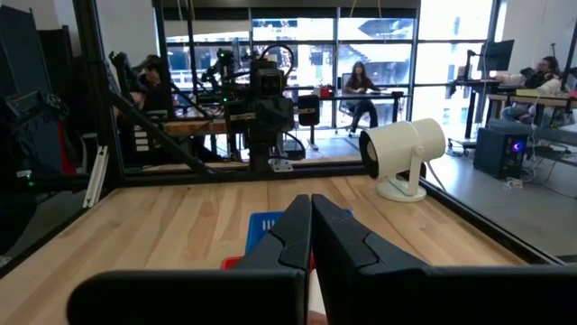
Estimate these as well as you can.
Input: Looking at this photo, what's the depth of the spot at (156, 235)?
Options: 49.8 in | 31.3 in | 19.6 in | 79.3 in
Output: 19.6 in
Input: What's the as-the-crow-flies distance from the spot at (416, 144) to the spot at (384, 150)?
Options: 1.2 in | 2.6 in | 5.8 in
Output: 2.6 in
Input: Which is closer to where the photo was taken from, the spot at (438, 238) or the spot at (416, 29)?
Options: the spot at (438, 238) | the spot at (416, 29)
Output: the spot at (438, 238)
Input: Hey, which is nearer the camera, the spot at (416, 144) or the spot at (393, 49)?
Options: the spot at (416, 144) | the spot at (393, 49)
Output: the spot at (416, 144)
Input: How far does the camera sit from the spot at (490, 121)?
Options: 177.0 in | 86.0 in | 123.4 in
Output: 123.4 in
